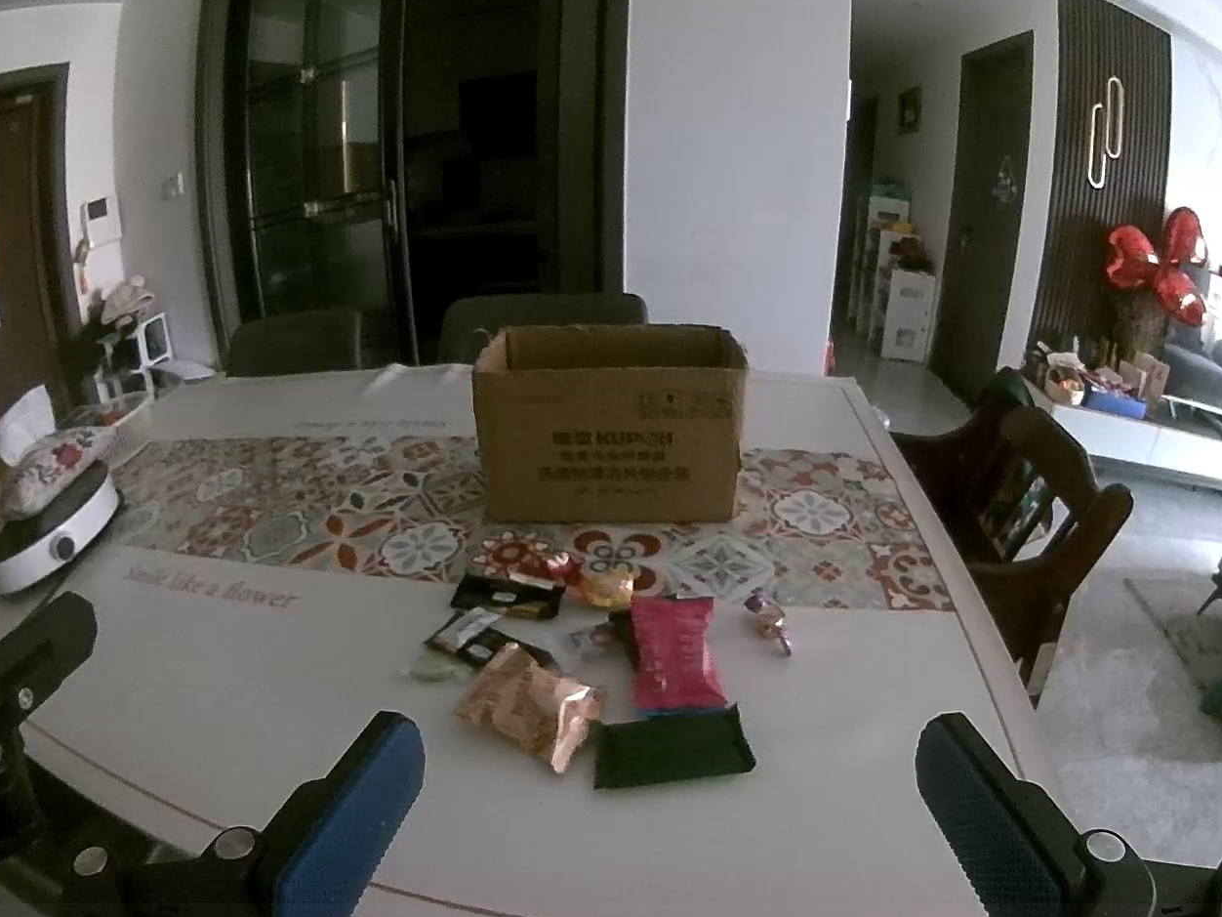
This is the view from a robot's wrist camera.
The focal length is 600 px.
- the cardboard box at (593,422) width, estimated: 0.224 m
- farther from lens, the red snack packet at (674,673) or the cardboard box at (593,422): the cardboard box
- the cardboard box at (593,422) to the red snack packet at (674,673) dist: 0.228 m
